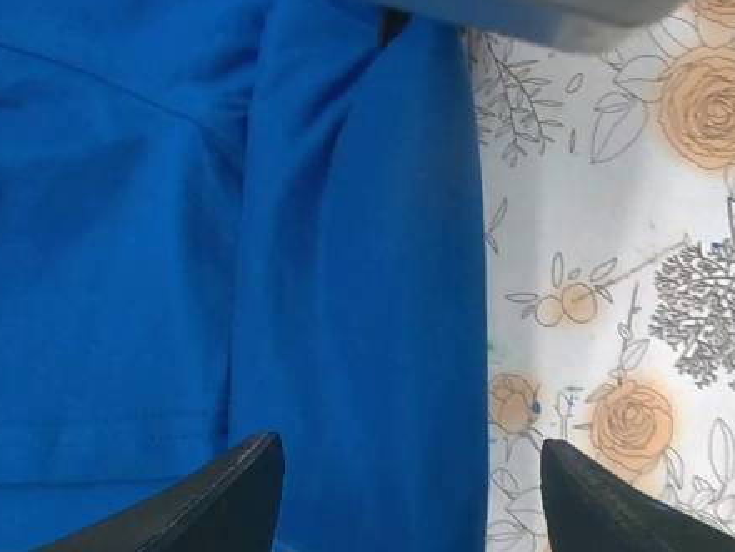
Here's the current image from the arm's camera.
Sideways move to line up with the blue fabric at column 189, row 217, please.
left 0.066 meters
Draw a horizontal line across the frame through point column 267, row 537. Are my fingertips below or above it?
above
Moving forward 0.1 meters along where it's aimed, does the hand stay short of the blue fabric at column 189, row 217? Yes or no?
no
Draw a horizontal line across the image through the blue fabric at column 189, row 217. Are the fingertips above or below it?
below
